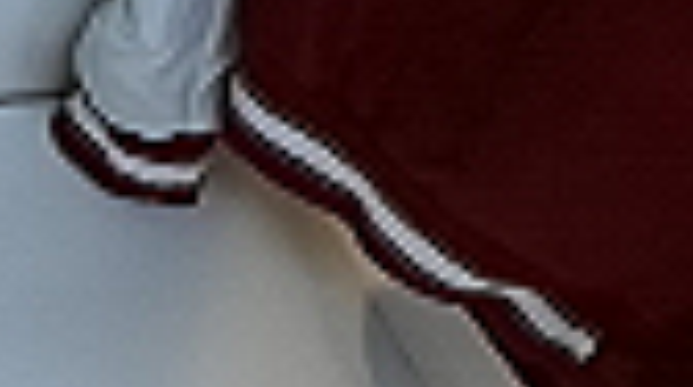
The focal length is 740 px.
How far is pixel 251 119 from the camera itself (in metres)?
0.32

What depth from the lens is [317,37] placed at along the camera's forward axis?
11.70 inches

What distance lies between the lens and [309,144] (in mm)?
322

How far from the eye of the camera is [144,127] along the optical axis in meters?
0.33
